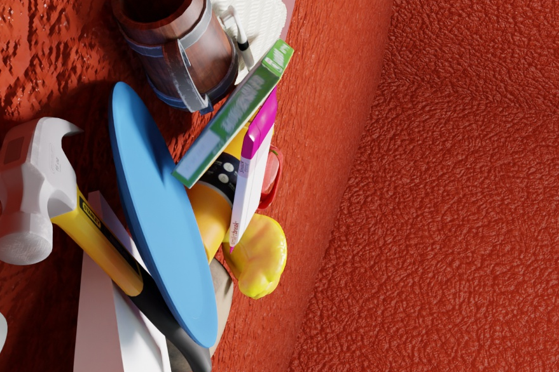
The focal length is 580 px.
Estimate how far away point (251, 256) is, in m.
0.770
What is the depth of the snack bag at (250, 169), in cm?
60.6
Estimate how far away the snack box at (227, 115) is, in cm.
57.3
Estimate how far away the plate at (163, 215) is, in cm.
47.8
